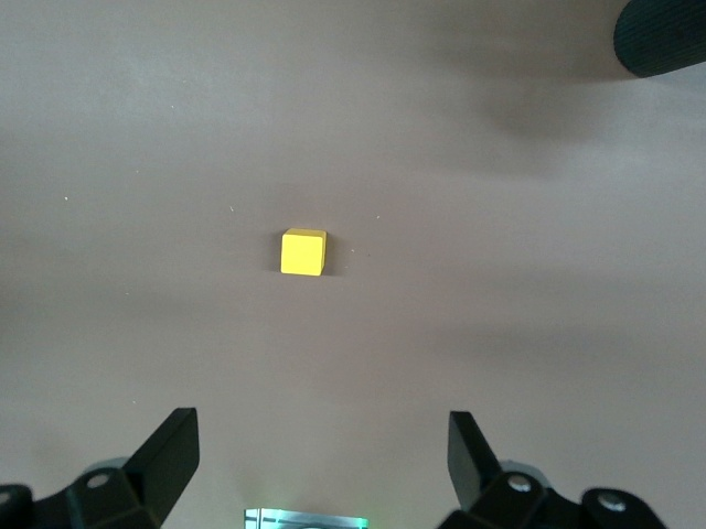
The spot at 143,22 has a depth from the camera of 50.6 cm.
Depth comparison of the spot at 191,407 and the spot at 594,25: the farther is the spot at 191,407.
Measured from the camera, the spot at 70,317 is 60.3 cm away.
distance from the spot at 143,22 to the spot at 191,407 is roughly 52.0 cm
